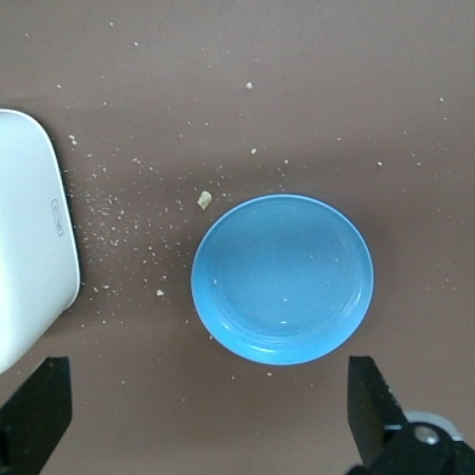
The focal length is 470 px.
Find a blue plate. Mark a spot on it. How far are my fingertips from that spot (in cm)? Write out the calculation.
Where the fingertips would meet: at (211, 366), depth ≈ 16.4 cm
Blue plate: at (283, 273), depth ≈ 53.0 cm
Ahead = object depth - fingertip depth = 53.0 - 16.4 = 36.6 cm
Right of the fingertips ≈ 5.8 cm
Down from the fingertips ≈ 3.3 cm
Distance = √(ahead² + right² + down²) = √(36.6² + 5.8² + 3.3²) = 37.2 cm
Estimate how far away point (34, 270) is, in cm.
42.1
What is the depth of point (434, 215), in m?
0.521
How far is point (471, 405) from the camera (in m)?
0.569
